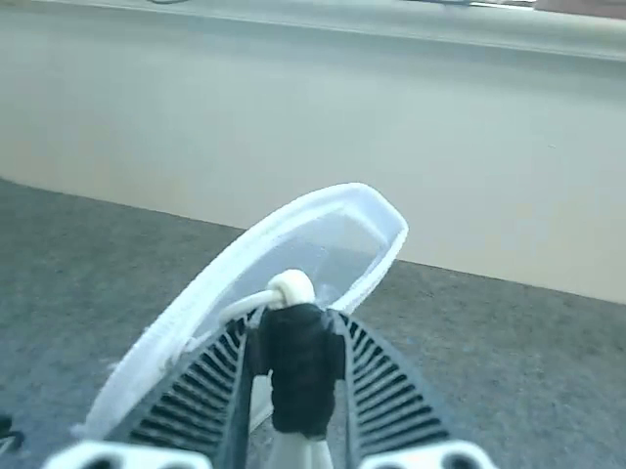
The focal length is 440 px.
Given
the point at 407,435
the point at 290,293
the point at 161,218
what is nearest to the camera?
the point at 407,435

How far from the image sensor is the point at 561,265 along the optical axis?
49.1 centimetres

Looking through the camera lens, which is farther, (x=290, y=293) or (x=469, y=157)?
(x=469, y=157)

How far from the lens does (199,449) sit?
3.08 inches

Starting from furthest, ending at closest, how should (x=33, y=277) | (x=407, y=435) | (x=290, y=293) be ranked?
(x=33, y=277)
(x=290, y=293)
(x=407, y=435)

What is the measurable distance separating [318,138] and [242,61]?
0.11 m

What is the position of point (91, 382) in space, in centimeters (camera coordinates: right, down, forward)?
(-16.8, 10.6, 31.8)

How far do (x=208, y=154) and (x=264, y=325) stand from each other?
42.6 centimetres

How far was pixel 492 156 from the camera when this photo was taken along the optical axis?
1.527 feet

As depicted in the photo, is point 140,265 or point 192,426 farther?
point 140,265

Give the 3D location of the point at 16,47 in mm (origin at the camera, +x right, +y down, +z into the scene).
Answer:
(-336, -204, 477)

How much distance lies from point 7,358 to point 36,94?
32.2cm

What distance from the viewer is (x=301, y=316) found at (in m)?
0.12

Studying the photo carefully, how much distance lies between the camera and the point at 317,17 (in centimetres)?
41.7

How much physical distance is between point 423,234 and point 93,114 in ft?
1.32

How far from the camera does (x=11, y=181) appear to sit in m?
0.57

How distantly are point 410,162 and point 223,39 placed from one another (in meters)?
0.23

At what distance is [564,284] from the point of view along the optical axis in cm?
49.6

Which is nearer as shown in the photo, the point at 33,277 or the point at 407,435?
the point at 407,435

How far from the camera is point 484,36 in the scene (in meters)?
0.42

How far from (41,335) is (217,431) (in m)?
0.34

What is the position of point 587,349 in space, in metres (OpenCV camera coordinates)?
(0.234, 0.102, 0.395)

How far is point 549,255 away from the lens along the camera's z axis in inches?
19.33
